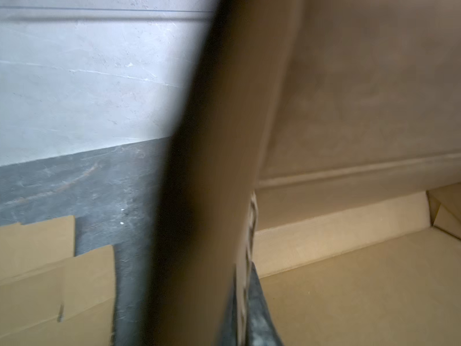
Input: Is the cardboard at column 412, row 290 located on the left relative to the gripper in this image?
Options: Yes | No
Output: No
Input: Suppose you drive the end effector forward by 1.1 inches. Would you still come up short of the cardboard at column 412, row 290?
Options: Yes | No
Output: Yes
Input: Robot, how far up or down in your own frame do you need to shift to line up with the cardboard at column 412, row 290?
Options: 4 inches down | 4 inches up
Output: 4 inches down
